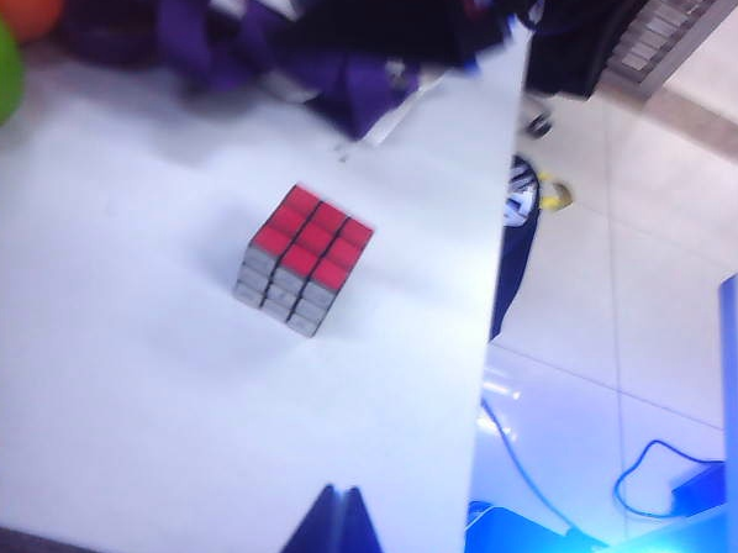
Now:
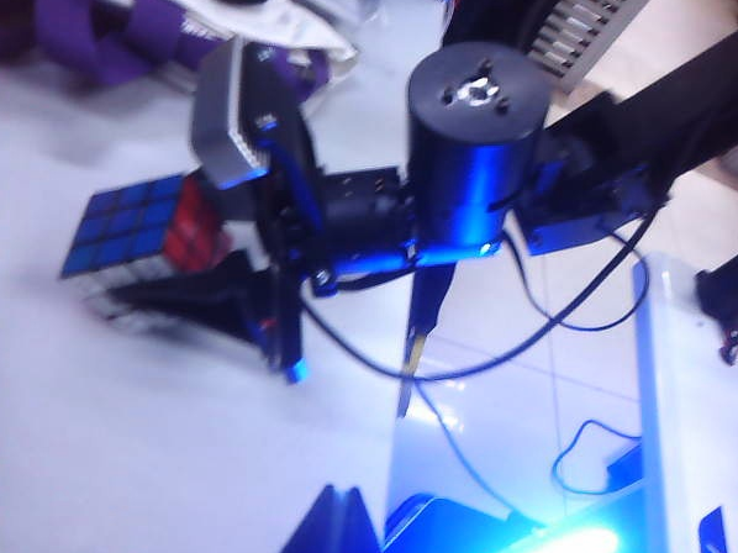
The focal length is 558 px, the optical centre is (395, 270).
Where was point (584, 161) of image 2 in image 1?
moved
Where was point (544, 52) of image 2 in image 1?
[623, 57]
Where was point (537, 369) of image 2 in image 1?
[602, 384]
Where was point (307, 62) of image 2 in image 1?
[401, 68]
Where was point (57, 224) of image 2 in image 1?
[169, 220]
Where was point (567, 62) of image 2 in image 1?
[645, 68]
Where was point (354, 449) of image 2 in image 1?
[436, 452]
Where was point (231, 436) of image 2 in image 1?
[321, 429]
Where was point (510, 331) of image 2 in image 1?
[575, 343]
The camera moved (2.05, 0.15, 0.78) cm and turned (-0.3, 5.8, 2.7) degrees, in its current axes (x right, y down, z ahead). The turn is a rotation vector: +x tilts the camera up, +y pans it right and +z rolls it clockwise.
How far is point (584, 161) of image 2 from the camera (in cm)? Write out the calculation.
Same point in image 1: it moved, so can't triangulate
Depth: about 30.8 cm
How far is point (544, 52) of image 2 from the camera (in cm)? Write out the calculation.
Same point in image 1: (623, 57)
Lens distortion: small
With the camera's turn undone = (623, 57) rotated by (0.3, -5.8, -2.7) degrees = (550, 52)
Disparity in x = 550 - 544 = 6 px, too small to triangulate
Depth: about 220.1 cm
